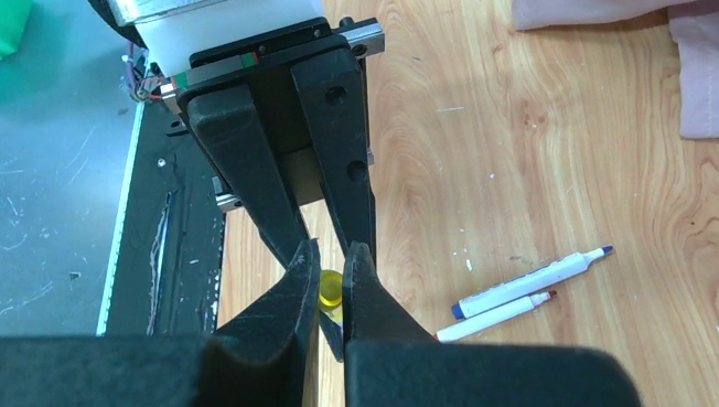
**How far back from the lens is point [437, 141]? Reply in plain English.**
The estimated depth of point [437, 141] from the camera is 38.5 centimeters.

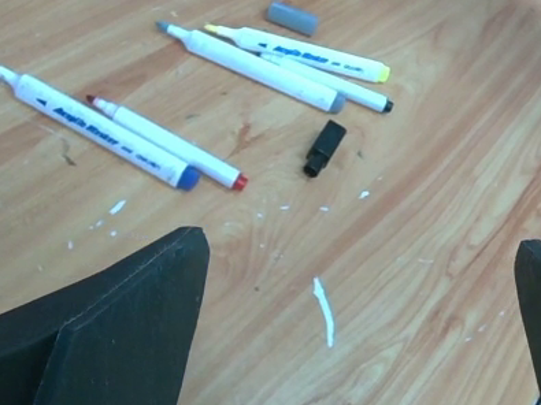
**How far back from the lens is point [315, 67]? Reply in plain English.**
The estimated depth of point [315, 67] from the camera is 35.3 centimeters.

